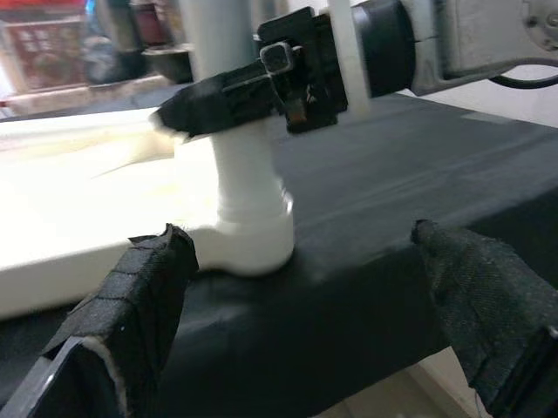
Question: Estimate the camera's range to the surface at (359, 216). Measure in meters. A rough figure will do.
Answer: 0.27 m, roughly.

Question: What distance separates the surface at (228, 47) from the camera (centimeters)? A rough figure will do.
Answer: Estimated at 17 cm.

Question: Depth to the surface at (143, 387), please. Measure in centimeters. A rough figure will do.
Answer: Roughly 7 cm.

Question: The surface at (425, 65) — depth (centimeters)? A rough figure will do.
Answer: 16 cm.

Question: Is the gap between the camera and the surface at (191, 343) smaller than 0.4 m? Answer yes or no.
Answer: yes

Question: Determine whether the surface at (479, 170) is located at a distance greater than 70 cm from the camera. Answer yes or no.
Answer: no

